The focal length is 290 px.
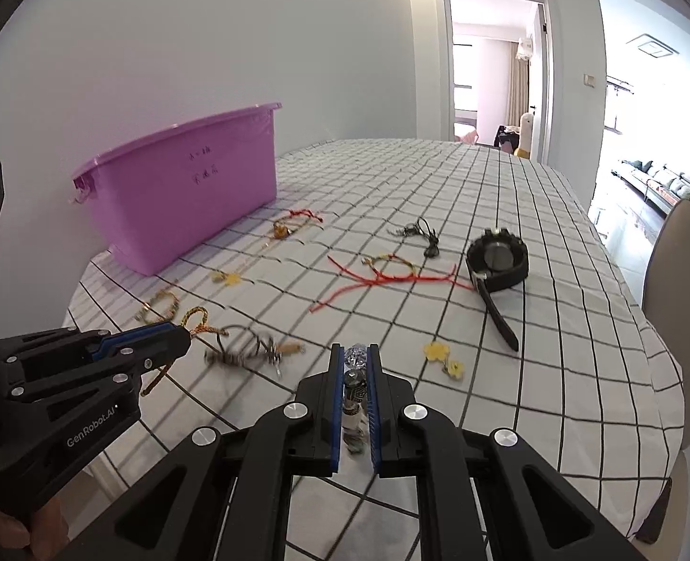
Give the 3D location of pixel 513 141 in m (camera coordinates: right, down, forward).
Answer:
(2.455, -2.072, 3.429)

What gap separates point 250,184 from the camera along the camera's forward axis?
457 mm

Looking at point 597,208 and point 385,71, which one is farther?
point 597,208

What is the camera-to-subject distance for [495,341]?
216mm

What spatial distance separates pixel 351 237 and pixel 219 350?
21.7 centimetres

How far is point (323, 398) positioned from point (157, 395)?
0.625ft

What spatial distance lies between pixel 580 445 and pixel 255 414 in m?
0.230

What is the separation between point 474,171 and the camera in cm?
63.6

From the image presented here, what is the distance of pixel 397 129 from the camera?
168.0 centimetres

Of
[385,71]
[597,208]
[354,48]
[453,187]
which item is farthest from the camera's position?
[597,208]

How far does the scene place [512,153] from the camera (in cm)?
352.3

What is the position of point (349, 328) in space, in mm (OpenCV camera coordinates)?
(4, 40, 244)

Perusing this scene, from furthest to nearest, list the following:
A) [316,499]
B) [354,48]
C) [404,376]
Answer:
[354,48] > [404,376] > [316,499]

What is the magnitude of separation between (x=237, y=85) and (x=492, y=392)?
2.872 feet

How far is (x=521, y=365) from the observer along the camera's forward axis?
0.192 m

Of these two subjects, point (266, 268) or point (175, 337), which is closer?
point (175, 337)

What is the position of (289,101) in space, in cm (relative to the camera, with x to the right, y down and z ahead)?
(-18.9, -59.8, 83.2)

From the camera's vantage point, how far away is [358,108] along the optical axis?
47.88 inches

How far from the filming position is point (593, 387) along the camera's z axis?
0.158 meters

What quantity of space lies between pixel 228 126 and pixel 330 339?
345 millimetres

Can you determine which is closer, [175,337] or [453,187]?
[175,337]

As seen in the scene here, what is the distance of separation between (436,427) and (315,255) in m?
0.293

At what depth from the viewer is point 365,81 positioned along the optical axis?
1.199 meters
